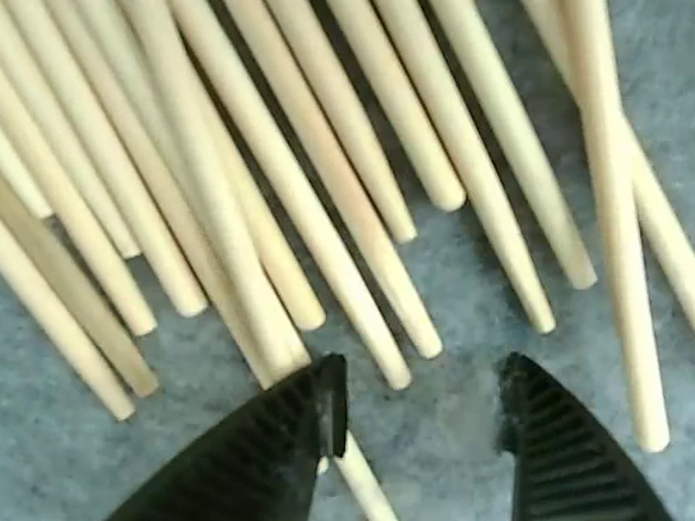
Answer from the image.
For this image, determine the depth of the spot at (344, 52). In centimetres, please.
About 10.4 centimetres.
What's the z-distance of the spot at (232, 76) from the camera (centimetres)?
About 10.3 centimetres.
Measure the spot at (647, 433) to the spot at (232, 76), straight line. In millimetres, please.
About 94 millimetres.
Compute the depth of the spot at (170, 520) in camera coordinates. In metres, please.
About 0.085 metres.
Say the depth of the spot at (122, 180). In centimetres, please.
About 11.2 centimetres.
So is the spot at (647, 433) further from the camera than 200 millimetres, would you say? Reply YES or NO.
NO.
